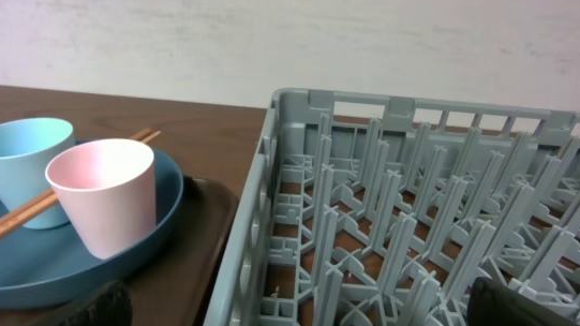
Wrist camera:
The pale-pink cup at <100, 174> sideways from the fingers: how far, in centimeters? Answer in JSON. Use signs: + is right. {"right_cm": -16.7}
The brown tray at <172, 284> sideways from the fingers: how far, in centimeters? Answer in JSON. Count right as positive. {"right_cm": -9.8}
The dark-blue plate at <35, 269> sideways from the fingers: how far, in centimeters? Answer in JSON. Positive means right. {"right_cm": -21.0}
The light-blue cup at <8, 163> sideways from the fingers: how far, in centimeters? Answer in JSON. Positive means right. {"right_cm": -21.9}
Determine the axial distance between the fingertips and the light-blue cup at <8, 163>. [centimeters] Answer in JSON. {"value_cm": 17.3}
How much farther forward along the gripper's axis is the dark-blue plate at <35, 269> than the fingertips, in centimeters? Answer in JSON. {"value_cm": 15.3}
